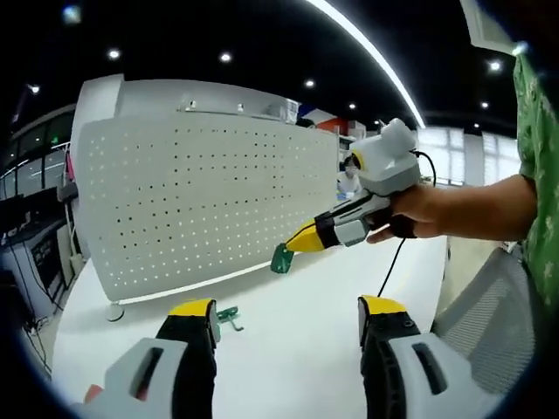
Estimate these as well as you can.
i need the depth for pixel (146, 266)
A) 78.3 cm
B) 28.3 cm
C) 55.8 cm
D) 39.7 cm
B

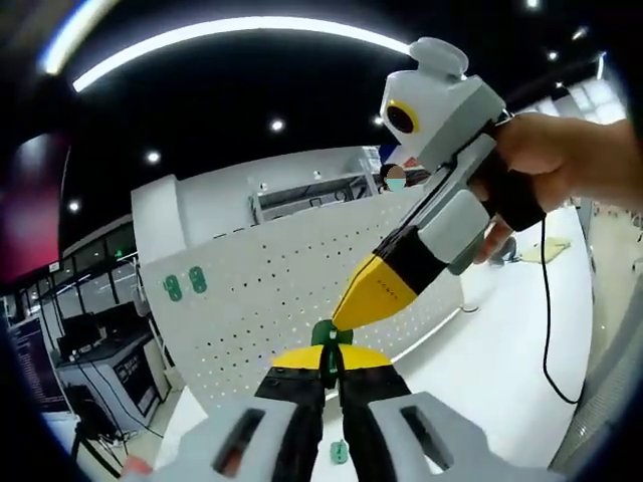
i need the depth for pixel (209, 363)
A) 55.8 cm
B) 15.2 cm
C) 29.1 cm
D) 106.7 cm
C

